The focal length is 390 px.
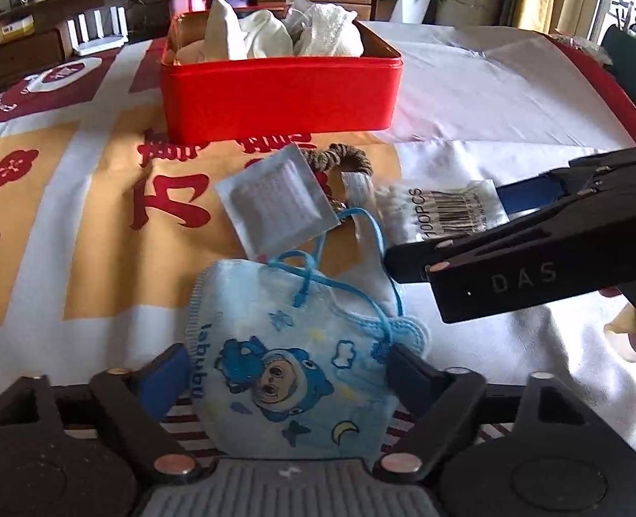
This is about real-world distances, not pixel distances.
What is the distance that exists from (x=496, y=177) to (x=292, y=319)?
0.199 metres

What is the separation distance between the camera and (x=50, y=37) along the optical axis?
3.661 feet

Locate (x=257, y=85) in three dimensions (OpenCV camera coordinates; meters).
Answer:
(-0.040, -0.119, 0.246)

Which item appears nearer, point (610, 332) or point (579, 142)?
point (610, 332)

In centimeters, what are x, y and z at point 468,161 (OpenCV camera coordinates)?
(11.5, -7.3, 27.2)

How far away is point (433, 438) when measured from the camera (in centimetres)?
6.8

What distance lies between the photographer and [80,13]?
119.8 centimetres

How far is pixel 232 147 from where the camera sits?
0.269 meters

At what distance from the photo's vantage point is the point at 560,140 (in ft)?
1.132

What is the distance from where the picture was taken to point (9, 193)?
0.721 ft

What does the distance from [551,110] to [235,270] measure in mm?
448

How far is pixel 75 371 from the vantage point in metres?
0.145

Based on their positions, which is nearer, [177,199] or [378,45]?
[177,199]

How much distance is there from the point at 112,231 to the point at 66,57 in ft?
5.373

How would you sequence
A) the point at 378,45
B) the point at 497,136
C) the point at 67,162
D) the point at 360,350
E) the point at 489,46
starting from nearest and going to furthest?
1. the point at 360,350
2. the point at 67,162
3. the point at 378,45
4. the point at 497,136
5. the point at 489,46

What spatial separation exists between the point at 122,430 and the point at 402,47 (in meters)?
0.538

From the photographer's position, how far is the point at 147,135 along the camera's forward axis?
10.72 inches

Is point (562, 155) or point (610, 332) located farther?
point (562, 155)

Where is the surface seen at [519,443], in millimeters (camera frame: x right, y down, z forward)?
(39, 35, 61)

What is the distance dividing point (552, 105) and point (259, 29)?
1.264ft

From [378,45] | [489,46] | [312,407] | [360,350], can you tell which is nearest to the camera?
[312,407]

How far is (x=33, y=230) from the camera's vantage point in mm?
198

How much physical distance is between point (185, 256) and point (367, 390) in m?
0.114
